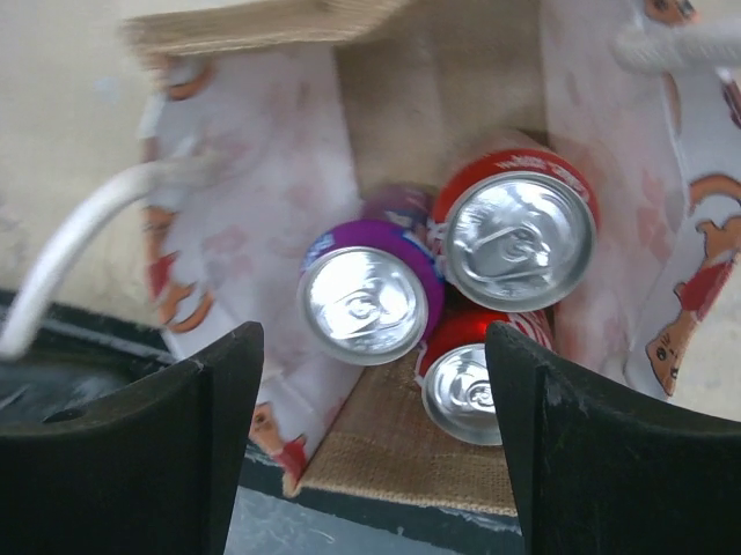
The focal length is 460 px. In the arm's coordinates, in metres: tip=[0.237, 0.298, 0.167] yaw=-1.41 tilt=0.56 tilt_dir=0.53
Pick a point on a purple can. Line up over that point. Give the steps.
Purple can: at (372, 289)
Spot straight below the gripper: (395, 291)
Error right in the picture ~ -0.009 m
Error up in the picture ~ -0.001 m
Picture right, in the arm's axes = (cos(yaw), sin(yaw)) = (cos(-1.41), sin(-1.41)) = (0.160, -0.987)
Picture up, in the arm's axes = (-sin(yaw), cos(yaw)) = (0.987, 0.160)
Move = error right * picture right + error up * picture up = -0.009 * (0.160, -0.987) + (-0.001) * (0.987, 0.160) = (-0.002, 0.009) m
Goal = tip + move = (0.237, 0.298) + (-0.002, 0.009) = (0.235, 0.307) m
Length of the move = sqrt((-0.002)**2 + 0.009**2) = 0.009 m
Lined up before the move (within 0.02 m)? 0.009 < 0.02, so yes
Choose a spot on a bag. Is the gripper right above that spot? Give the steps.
Bag: at (435, 72)
Spot straight below the gripper: (395, 291)
Error right in the picture ~ 0.001 m
Error up in the picture ~ 0.087 m
Picture right, in the arm's axes = (cos(yaw), sin(yaw)) = (cos(-1.41), sin(-1.41)) = (0.160, -0.987)
Picture up, in the arm's axes = (-sin(yaw), cos(yaw)) = (0.987, 0.160)
Move = error right * picture right + error up * picture up = 0.001 * (0.160, -0.987) + 0.087 * (0.987, 0.160) = (0.086, 0.013) m
Goal = tip + move = (0.237, 0.298) + (0.086, 0.013) = (0.323, 0.311) m
Length of the move = sqrt(0.086**2 + 0.013**2) = 0.087 m
Lined up (within 0.02 m)? 0.087 >= 0.02, so no
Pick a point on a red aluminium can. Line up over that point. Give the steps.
Red aluminium can: at (452, 375)
Spot straight below the gripper: (395, 291)
Error right in the picture ~ 0.024 m
Error up in the picture ~ -0.039 m
Picture right, in the arm's axes = (cos(yaw), sin(yaw)) = (cos(-1.41), sin(-1.41)) = (0.160, -0.987)
Picture up, in the arm's axes = (-sin(yaw), cos(yaw)) = (0.987, 0.160)
Move = error right * picture right + error up * picture up = 0.024 * (0.160, -0.987) + (-0.039) * (0.987, 0.160) = (-0.035, -0.030) m
Goal = tip + move = (0.237, 0.298) + (-0.035, -0.030) = (0.202, 0.268) m
Length of the move = sqrt((-0.035)**2 + (-0.030)**2) = 0.046 m
Lined up before the move (within 0.02 m)? 0.046 >= 0.02, so no
